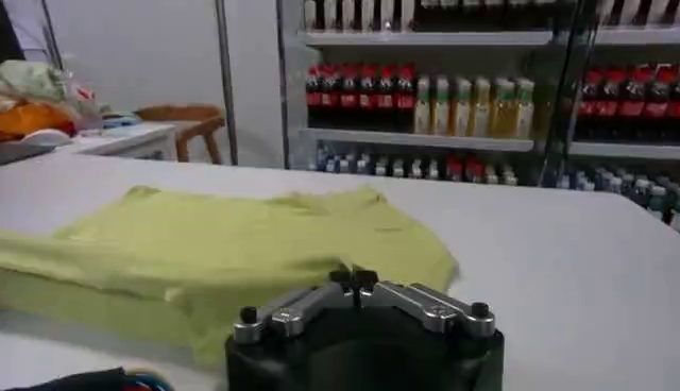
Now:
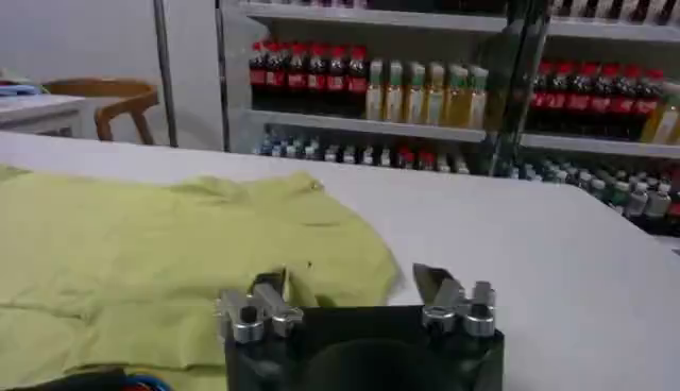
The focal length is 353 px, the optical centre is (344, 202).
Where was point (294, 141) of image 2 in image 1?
[347, 156]
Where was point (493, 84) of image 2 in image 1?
[540, 95]
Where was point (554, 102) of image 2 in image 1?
[605, 110]
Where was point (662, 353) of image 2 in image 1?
out of view
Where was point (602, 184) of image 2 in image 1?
[663, 190]
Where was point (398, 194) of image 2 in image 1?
[451, 204]
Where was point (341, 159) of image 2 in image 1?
[391, 172]
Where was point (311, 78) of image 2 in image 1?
[363, 97]
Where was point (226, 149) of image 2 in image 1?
[287, 164]
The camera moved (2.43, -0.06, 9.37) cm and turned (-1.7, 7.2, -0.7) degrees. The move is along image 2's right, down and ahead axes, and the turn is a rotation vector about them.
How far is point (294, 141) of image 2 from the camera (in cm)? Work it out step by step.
In image 1: (347, 156)
Lens distortion: small
Corrected for the turn = (347, 156) rotated by (1.7, -7.2, 0.7) degrees = (303, 145)
Parallax in x = 303 - 294 = 9 px, too small to triangulate
Estimated depth ≈ 142.0 cm
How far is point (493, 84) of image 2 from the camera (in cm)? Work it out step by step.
In image 1: (540, 95)
Lens distortion: small
Corrected for the turn = (540, 95) rotated by (1.7, -7.2, 0.7) degrees = (488, 92)
Parallax in y = 92 - 84 = 8 px, too small to triangulate
Estimated depth ≈ 119.7 cm
